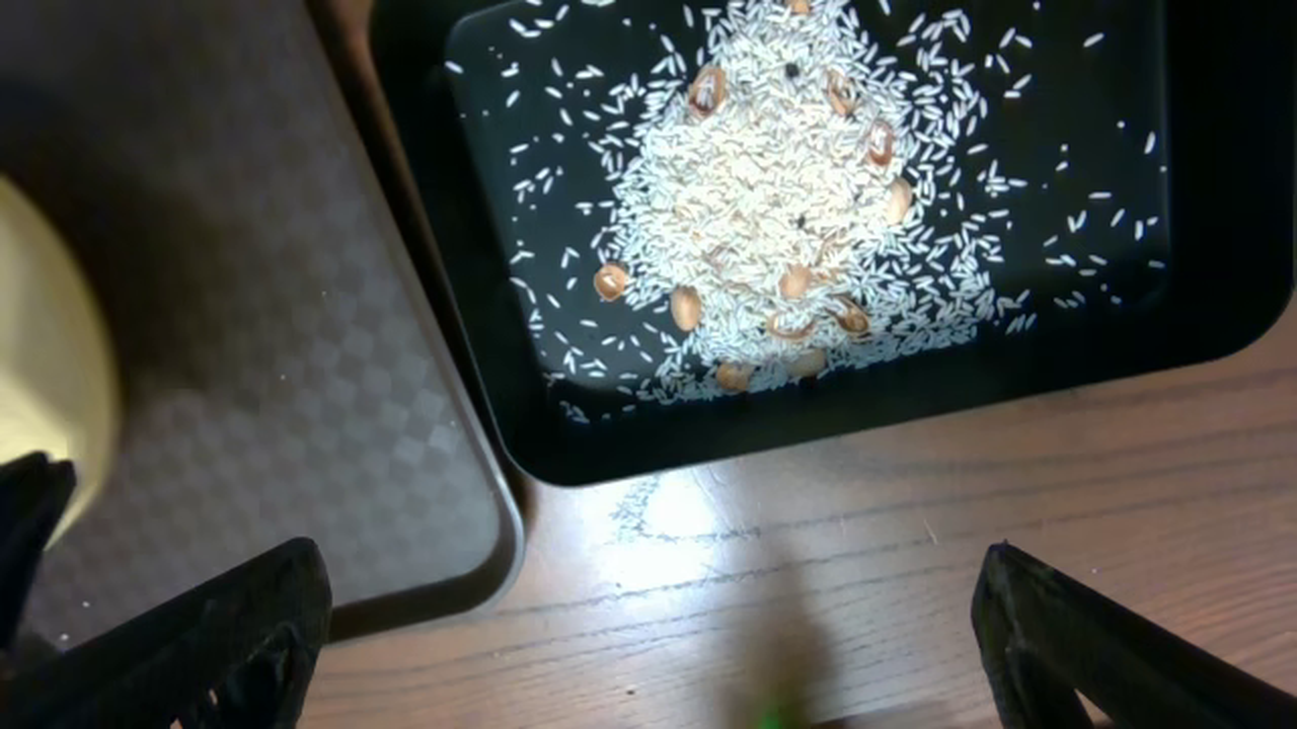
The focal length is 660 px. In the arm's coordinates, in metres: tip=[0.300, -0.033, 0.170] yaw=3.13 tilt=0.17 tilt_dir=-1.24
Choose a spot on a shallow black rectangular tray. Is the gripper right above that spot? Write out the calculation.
Shallow black rectangular tray: pixel (1218, 59)
Where the gripper would land: (671, 331)
Gap right in the image ≈ 0.176 m
Gap up in the image ≈ 0.098 m
Image right, in the arm's axes = (cos(yaw), sin(yaw)) = (cos(3.13), sin(3.13)) = (-1.000, 0.012)
Image up, in the arm's axes = (-sin(yaw), cos(yaw)) = (-0.012, -1.000)
Move = gap right × image right + gap up × image up = 0.176 × (-1.000, 0.012) + 0.098 × (-0.012, -1.000) = (-0.177, -0.096) m
Goal = tip + move = (0.300, -0.033) + (-0.177, -0.096) = (0.123, -0.129) m
Length of the move = √((-0.177)² + (-0.096)²) = 0.201 m
Lined up (within 0.02 m)? 0.201 ≥ 0.02, so no
